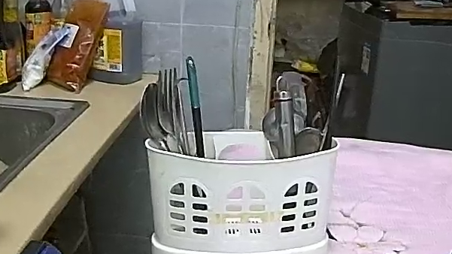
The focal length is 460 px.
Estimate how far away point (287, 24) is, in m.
2.301
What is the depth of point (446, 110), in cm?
146.5
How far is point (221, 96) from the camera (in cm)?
108.9
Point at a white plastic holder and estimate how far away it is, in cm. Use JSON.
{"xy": [219, 213], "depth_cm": 42.8}
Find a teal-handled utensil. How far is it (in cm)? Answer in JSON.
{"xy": [194, 104], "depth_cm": 44.1}
